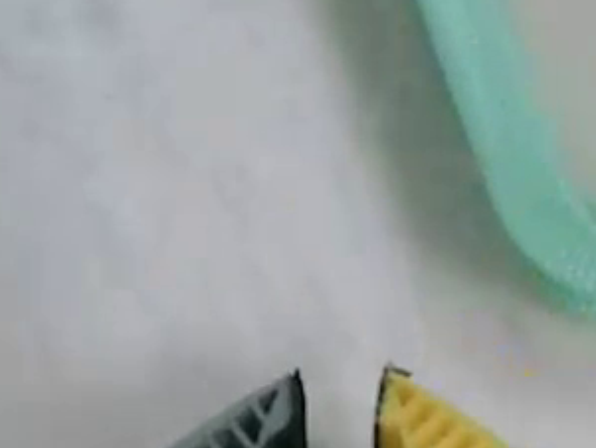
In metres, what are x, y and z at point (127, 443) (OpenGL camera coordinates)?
(-0.035, -0.046, -0.188)

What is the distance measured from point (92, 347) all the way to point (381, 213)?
0.07 m

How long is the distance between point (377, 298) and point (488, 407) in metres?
0.03

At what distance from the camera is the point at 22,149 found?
0.20 meters

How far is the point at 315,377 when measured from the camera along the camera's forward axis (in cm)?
18.3

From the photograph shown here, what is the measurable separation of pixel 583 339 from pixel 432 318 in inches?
1.20

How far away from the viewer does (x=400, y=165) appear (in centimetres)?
18.8

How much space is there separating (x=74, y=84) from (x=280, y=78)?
4.6 centimetres

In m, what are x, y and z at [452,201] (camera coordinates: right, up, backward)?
(0.032, 0.005, -0.185)

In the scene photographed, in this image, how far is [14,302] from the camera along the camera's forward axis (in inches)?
7.80

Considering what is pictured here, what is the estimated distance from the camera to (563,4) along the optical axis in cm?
19.3

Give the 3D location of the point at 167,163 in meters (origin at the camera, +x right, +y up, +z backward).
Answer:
(-0.028, 0.013, -0.198)

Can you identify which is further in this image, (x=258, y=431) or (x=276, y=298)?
(x=276, y=298)

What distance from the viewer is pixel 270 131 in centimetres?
19.5

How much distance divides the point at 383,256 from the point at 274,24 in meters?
0.06

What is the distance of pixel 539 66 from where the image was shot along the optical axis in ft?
0.63

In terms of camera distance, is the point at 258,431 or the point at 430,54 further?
the point at 430,54

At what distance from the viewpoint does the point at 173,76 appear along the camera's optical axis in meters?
0.20

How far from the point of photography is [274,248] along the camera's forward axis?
0.19 metres

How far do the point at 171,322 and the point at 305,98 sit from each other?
2.20 inches
